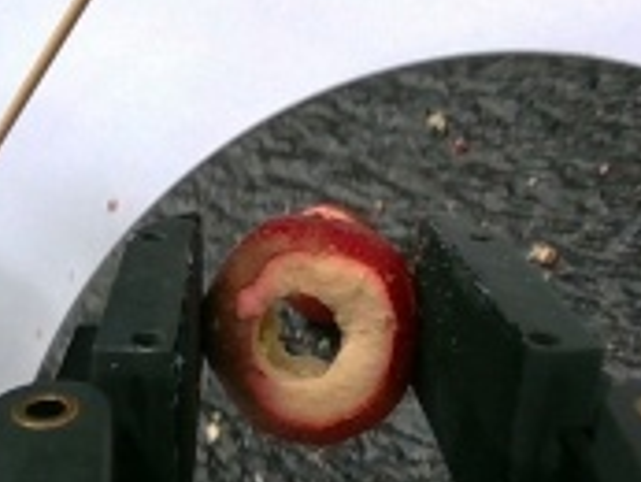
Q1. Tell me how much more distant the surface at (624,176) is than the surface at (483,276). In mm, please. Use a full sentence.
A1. Depth-wise, the surface at (624,176) exceeds the surface at (483,276) by 109 mm.

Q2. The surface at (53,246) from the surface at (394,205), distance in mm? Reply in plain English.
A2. Straight-line distance, the surface at (53,246) to the surface at (394,205): 146 mm.

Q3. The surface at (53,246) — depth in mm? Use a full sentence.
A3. In camera coordinates, the surface at (53,246) has a depth of 303 mm.

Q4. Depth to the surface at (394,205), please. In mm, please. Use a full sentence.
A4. In this image, the depth of the surface at (394,205) is roughly 225 mm.

